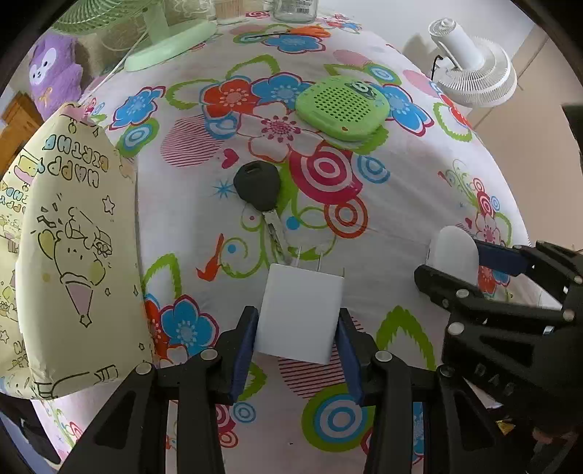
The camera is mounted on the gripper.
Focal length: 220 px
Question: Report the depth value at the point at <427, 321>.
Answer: around 0.132 metres

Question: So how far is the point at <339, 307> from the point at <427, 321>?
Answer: around 0.080 metres

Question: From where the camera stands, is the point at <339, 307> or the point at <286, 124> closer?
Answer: the point at <339, 307>

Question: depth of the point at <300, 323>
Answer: around 0.103 metres

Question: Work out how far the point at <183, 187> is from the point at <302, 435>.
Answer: around 0.193 metres

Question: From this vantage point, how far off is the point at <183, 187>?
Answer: around 0.145 metres

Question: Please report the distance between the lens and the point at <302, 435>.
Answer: around 0.113 metres

